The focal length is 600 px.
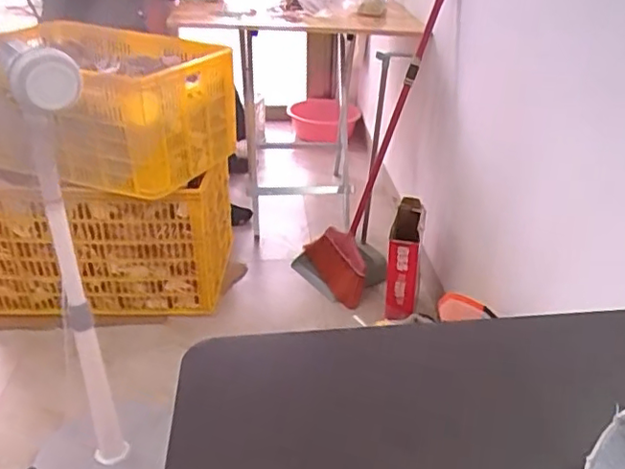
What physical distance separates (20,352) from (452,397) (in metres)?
1.482

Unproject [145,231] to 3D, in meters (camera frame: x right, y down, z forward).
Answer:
(-0.442, -0.008, 1.693)

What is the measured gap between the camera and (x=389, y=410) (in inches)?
19.25

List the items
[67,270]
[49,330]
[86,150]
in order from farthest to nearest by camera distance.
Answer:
[49,330] > [86,150] > [67,270]

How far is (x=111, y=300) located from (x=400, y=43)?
124.5 cm

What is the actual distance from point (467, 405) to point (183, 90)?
1283mm

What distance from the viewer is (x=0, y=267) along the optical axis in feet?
5.636

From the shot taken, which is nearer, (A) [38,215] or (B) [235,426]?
(B) [235,426]

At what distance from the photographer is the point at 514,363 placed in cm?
51.3

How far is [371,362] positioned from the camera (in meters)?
0.530

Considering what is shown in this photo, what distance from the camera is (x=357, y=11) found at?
2242 millimetres

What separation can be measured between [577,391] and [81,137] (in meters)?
1.365

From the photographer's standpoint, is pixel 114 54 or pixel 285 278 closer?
pixel 114 54

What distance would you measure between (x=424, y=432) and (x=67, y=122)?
1327mm

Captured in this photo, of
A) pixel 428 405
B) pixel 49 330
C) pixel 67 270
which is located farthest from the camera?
pixel 49 330

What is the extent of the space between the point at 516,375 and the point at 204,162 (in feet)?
4.471

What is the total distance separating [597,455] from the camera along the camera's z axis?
1.356ft

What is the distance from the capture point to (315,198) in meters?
2.446

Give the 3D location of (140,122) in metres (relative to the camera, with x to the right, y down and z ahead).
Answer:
(-0.392, -0.260, 1.458)

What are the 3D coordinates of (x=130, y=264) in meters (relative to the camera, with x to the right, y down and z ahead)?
(-0.493, 0.083, 1.747)

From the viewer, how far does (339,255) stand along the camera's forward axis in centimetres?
205.3

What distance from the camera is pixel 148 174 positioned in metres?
1.490

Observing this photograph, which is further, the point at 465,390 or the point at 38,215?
the point at 38,215
